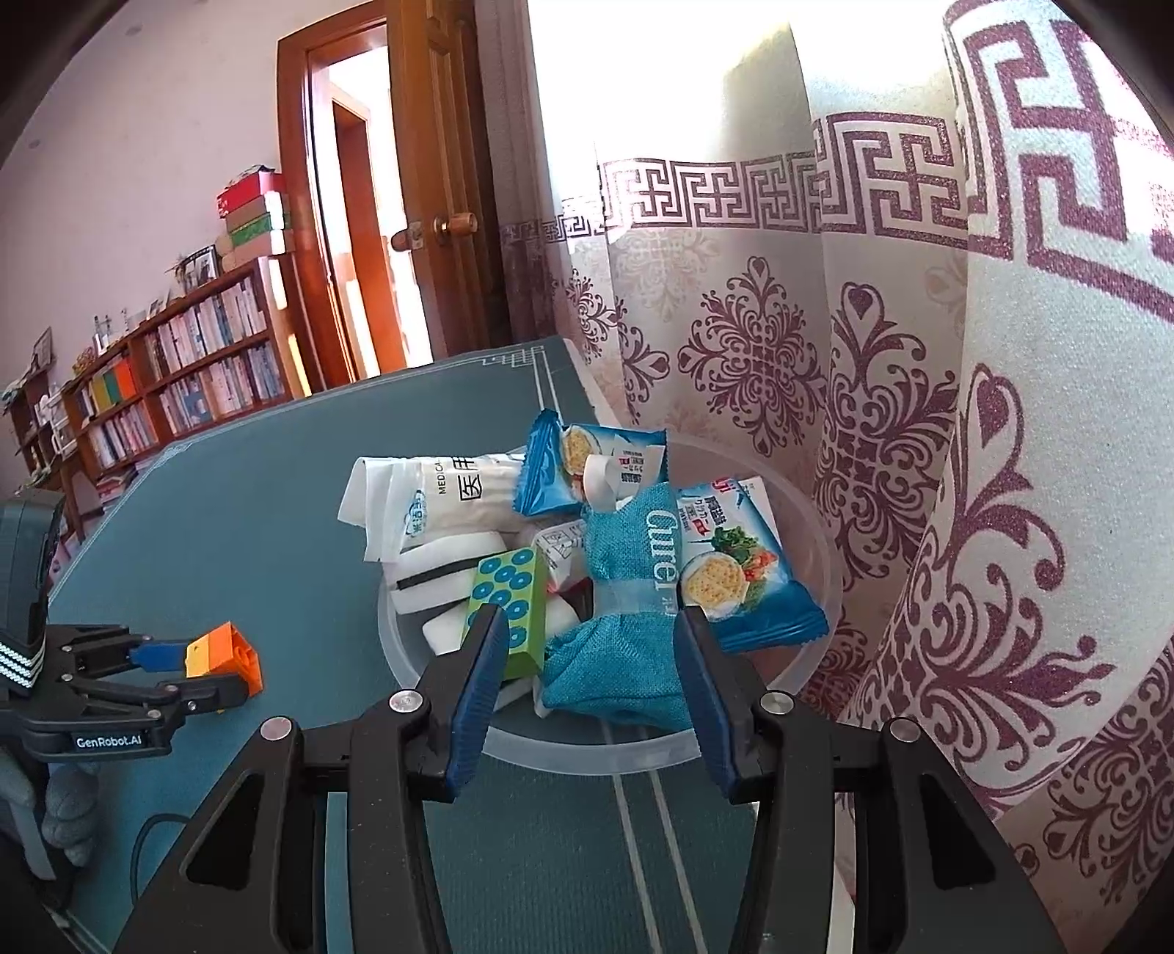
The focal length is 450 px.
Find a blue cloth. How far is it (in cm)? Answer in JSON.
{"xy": [613, 667], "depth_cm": 15.2}
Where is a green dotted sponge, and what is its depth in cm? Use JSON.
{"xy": [511, 581], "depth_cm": 18.3}
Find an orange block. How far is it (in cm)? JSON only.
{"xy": [221, 650], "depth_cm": 17.3}
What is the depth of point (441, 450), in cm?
39.1
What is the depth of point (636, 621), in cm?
16.0
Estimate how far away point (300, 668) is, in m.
0.204
